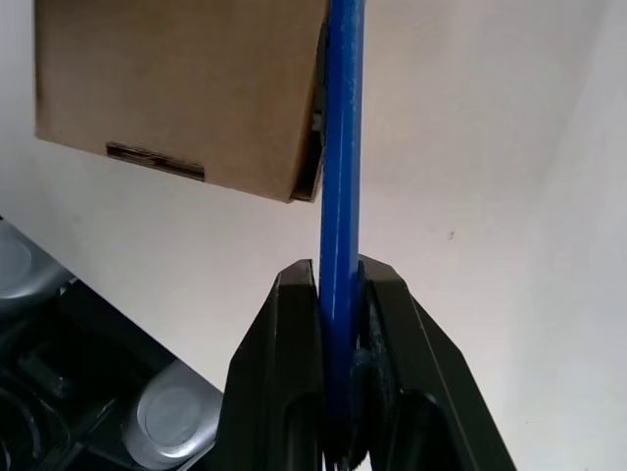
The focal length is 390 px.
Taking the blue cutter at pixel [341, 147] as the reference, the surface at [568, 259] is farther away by 82 millimeters.
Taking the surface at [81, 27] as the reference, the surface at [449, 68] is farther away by 33 millimeters.
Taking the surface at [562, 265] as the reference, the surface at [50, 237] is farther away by 52 millimeters.
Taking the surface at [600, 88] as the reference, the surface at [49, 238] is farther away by 72 millimeters.
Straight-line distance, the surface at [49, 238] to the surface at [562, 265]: 258 millimeters.
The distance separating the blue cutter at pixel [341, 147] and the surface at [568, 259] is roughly 135 millimeters.
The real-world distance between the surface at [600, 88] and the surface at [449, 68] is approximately 55 millimeters.
